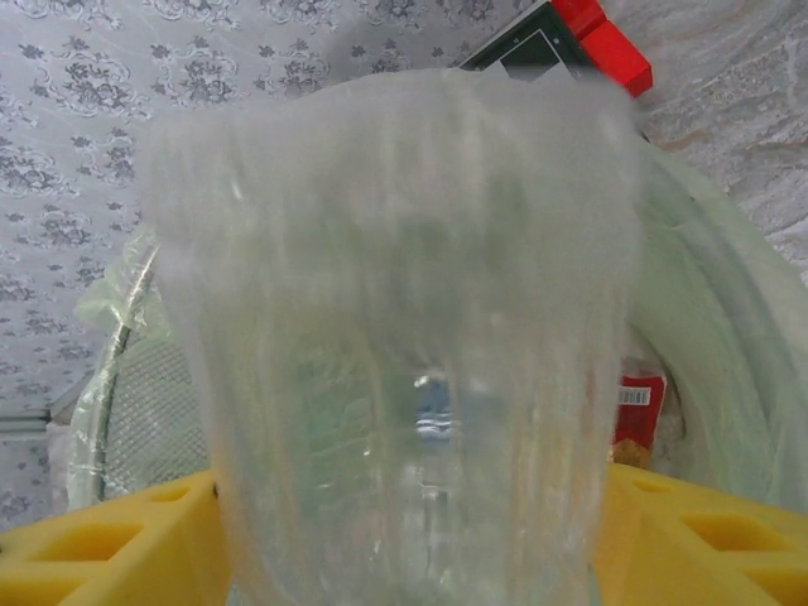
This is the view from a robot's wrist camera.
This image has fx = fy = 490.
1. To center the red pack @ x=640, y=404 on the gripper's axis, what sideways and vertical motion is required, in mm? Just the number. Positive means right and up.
[154, -126]
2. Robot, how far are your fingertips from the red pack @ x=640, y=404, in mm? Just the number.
277
